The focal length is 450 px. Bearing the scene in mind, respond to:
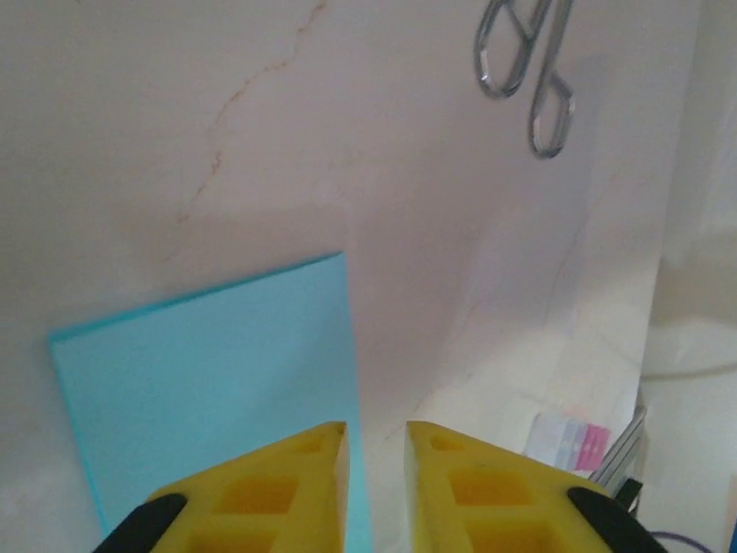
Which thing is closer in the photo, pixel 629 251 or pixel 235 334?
pixel 235 334

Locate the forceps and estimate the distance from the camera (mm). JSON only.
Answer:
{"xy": [525, 54], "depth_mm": 239}

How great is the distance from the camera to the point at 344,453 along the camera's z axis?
0.09m

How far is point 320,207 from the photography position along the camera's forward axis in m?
0.16

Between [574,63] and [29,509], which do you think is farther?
[574,63]

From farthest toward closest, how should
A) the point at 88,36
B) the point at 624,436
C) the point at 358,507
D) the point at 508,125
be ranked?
the point at 624,436, the point at 508,125, the point at 358,507, the point at 88,36

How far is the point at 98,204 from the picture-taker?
0.369ft

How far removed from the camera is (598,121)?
1.082ft

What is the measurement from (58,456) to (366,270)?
117 millimetres

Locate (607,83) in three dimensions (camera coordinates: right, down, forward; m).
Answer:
(0.175, -0.141, 0.329)

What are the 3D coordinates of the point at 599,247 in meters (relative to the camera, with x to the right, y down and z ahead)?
(0.196, -0.024, 0.383)

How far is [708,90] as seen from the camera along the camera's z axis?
535 millimetres

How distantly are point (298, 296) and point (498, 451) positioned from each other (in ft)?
0.33

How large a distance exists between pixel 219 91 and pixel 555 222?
0.25 metres

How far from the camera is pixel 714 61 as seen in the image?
526 mm

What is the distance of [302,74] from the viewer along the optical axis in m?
0.15

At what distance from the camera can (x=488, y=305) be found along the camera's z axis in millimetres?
263

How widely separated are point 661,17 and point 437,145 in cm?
33.3
